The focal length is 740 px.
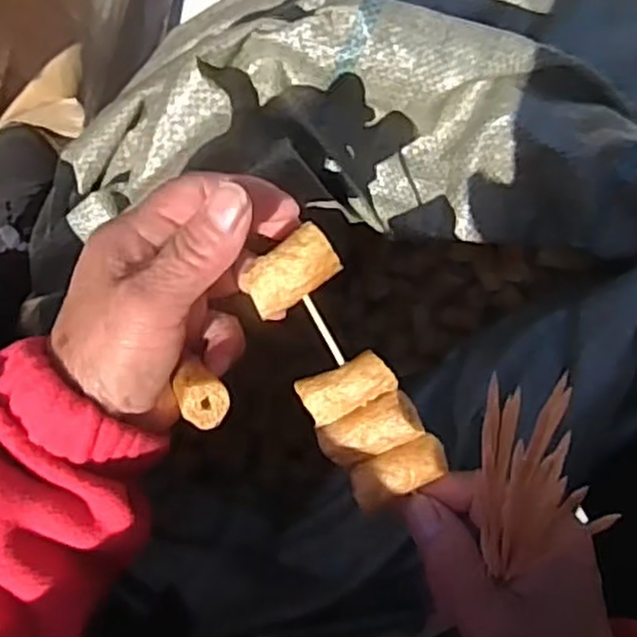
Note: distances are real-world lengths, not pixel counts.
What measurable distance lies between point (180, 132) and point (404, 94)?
0.122 meters

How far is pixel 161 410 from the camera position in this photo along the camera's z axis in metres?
0.310

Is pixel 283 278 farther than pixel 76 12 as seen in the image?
No

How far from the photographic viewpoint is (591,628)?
283 mm

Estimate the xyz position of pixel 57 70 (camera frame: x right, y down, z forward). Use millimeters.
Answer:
(-201, -190, 588)

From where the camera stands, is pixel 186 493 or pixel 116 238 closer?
pixel 116 238

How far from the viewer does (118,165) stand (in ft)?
1.430

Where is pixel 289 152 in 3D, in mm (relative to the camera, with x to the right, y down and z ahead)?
(-16, -90, 411)

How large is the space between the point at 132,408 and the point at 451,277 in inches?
11.83

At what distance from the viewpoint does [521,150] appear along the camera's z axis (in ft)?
1.340

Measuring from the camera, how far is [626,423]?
46.8 cm

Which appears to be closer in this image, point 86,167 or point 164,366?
point 164,366

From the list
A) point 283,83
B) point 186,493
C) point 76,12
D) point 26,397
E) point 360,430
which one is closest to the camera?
point 26,397

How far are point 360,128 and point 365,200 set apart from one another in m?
0.041

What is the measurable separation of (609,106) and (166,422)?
0.305 meters

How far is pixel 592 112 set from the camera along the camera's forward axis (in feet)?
1.352

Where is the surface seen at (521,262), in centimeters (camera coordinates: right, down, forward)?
(13.8, -3.8, 50.1)

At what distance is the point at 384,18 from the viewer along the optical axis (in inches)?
15.34

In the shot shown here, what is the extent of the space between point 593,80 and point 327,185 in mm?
160

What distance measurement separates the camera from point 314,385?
1.007ft

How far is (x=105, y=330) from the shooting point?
27.5 centimetres

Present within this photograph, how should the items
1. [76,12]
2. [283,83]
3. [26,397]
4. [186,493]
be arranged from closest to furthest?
[26,397] < [283,83] < [186,493] < [76,12]

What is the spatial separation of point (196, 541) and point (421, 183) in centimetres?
27.9
